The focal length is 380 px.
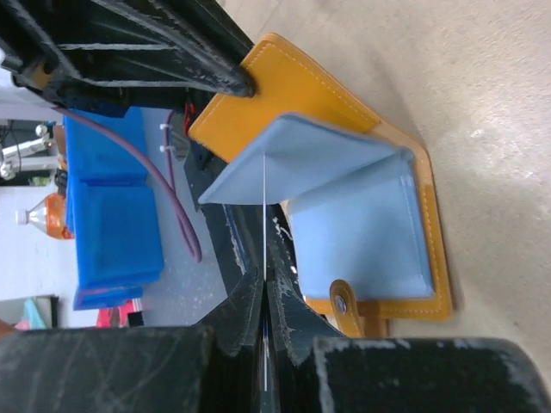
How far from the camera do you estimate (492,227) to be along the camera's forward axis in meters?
0.143

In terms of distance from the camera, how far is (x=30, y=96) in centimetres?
31.8

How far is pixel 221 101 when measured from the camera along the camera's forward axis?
7.14 inches

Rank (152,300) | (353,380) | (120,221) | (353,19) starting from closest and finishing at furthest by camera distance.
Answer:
1. (353,380)
2. (353,19)
3. (120,221)
4. (152,300)

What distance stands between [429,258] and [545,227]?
1.74 inches

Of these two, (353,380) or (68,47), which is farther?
(68,47)

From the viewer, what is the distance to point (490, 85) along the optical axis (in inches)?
5.59

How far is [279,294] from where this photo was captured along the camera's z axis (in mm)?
106

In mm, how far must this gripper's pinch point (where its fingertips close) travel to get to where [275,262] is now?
130

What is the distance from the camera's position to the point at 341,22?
21.0cm

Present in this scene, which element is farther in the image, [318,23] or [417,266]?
[318,23]

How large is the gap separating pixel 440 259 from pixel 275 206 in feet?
0.461

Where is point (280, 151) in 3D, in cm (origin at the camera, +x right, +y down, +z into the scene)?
(0.2, -2.2, 15.4)

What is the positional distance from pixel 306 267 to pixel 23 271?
2.670 metres

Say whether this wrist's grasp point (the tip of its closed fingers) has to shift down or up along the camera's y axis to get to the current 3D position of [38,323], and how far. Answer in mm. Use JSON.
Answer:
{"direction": "down", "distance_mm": 675}

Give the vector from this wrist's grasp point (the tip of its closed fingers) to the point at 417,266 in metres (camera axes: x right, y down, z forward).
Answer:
(0.065, -0.002, 0.014)

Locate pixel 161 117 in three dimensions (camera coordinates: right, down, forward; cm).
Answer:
(-16.2, -12.6, 52.9)

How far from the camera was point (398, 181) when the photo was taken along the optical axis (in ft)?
0.556

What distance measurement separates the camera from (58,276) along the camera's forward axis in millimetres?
2392

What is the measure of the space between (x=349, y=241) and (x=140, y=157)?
0.208 meters

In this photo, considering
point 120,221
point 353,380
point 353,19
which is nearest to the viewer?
point 353,380

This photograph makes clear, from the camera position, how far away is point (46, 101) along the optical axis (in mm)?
328

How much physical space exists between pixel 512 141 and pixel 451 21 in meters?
0.057

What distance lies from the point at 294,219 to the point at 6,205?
113.09 inches

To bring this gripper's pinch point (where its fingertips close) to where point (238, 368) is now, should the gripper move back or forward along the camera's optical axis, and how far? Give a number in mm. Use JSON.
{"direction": "back", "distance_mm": 104}

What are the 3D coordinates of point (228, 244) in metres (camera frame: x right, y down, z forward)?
(-0.043, 0.035, 0.337)

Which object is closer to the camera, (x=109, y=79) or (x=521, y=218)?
(x=521, y=218)
